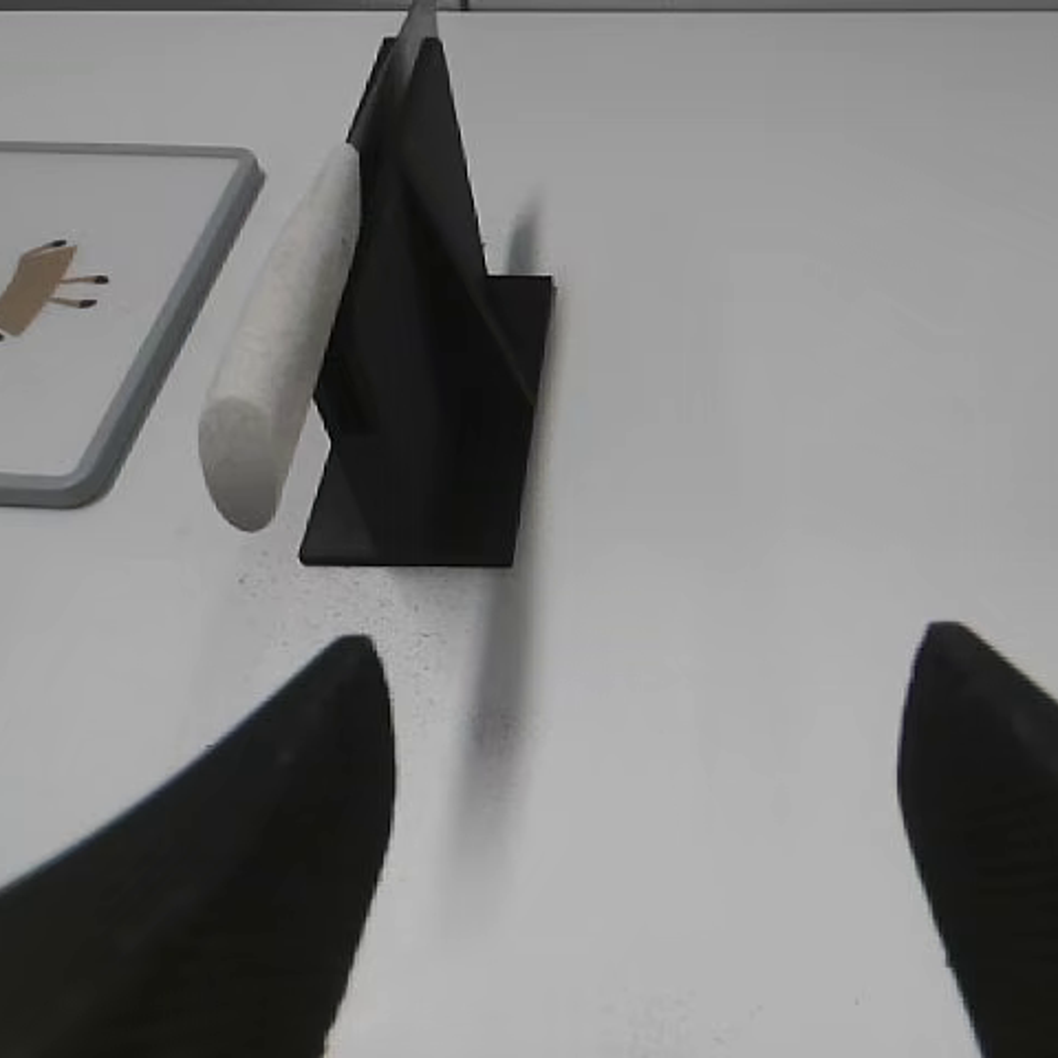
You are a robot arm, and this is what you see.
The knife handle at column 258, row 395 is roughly twenty-one millimetres across.
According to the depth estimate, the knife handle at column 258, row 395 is two hundred fifty millimetres from the camera.
